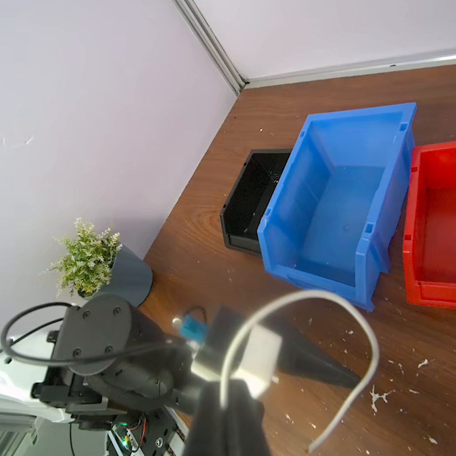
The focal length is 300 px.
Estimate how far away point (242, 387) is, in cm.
8.9
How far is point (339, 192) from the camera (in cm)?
51.8
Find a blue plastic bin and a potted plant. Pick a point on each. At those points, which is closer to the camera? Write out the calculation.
Blue plastic bin: at (328, 225), depth ≈ 50.1 cm
Potted plant: at (99, 267), depth ≈ 58.8 cm
Comparison: 50.1 < 58.8
Answer: blue plastic bin
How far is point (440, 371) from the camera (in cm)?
33.2
